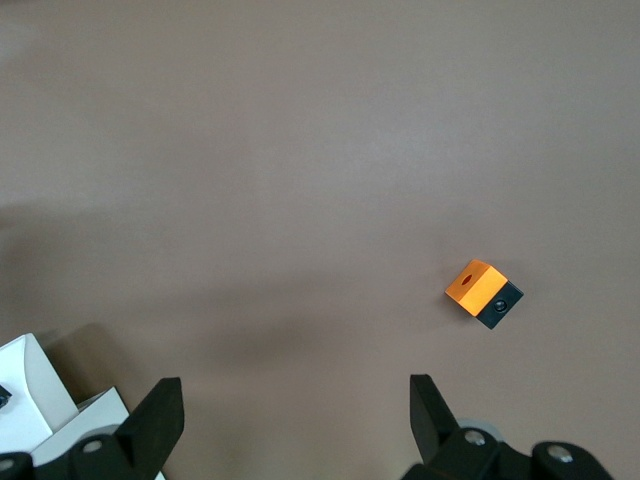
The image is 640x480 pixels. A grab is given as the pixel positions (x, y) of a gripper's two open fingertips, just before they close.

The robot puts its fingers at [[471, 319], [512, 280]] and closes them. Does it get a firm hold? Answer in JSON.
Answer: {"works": true}

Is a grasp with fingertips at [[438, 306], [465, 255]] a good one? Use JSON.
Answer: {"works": false, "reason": "slips"}

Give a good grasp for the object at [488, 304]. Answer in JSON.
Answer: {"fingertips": [[462, 314], [505, 272]]}

